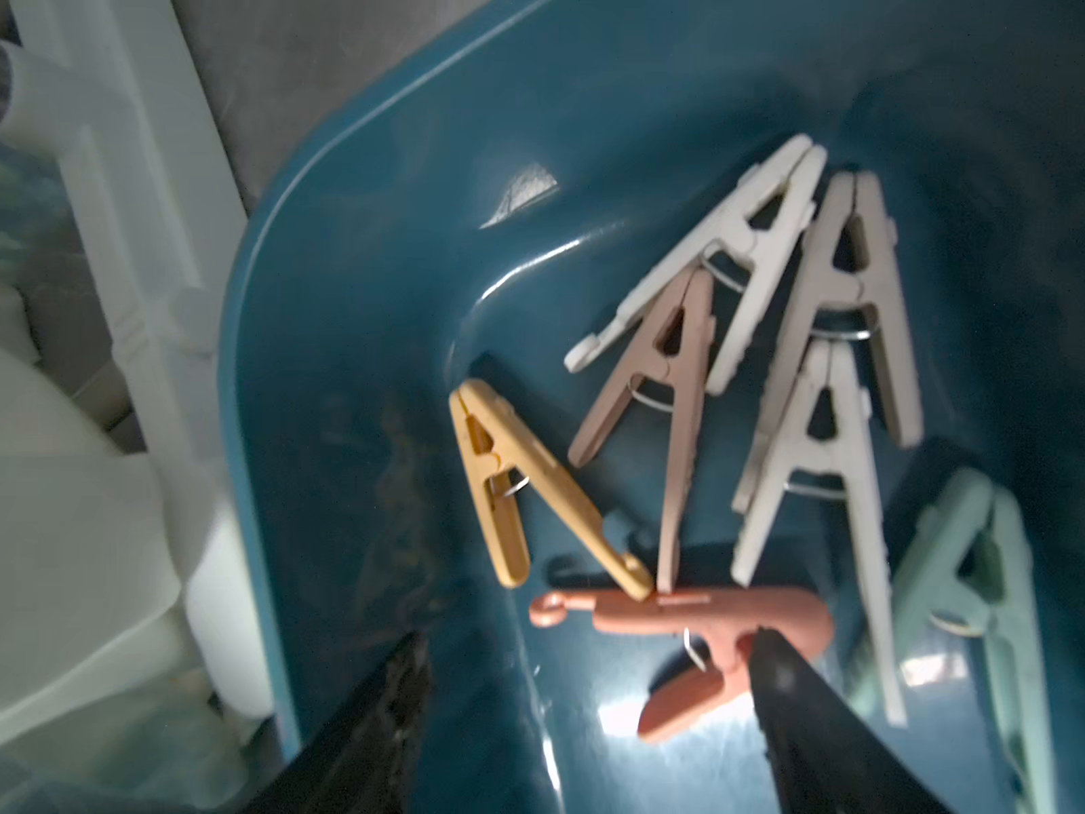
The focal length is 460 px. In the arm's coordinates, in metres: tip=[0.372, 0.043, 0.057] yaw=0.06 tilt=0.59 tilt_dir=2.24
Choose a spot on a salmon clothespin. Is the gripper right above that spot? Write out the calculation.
Salmon clothespin: at (704, 621)
Spot straight below the gripper: (626, 593)
Gap right in the image ≈ 0.021 m
Gap up in the image ≈ -0.003 m
Image right, in the arm's axes = (cos(yaw), sin(yaw)) = (cos(0.06), sin(0.06)) = (0.998, 0.060)
Image up, in the arm's axes = (-sin(yaw), cos(yaw)) = (-0.060, 0.998)
Move = gap right * image right + gap up * image up = 0.021 * (0.998, 0.060) + (-0.003) * (-0.060, 0.998) = (0.021, -0.002) m
Goal = tip + move = (0.372, 0.043) + (0.021, -0.002) = (0.393, 0.041) m
Distance to move = sqrt(0.021^2 + (-0.002)^2) = 0.021 m
Lined up (within 0.02 m)? 0.021 >= 0.02, so no
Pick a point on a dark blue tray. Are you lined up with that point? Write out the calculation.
Dark blue tray: at (344, 296)
Spot straight below the gripper: (626, 593)
Gap right in the image ≈ -0.064 m
Gap up in the image ≈ 0.074 m
Image right, in the arm's axes = (cos(yaw), sin(yaw)) = (cos(0.06), sin(0.06)) = (0.998, 0.060)
Image up, in the arm's axes = (-sin(yaw), cos(yaw)) = (-0.060, 0.998)
Move = gap right * image right + gap up * image up = -0.064 * (0.998, 0.060) + 0.074 * (-0.060, 0.998) = (-0.068, 0.070) m
Goal = tip + move = (0.372, 0.043) + (-0.068, 0.070) = (0.304, 0.113) m
Distance to move = sqrt((-0.068)^2 + 0.070^2) = 0.098 m
Lined up (within 0.02 m)? 0.098 >= 0.02, so no
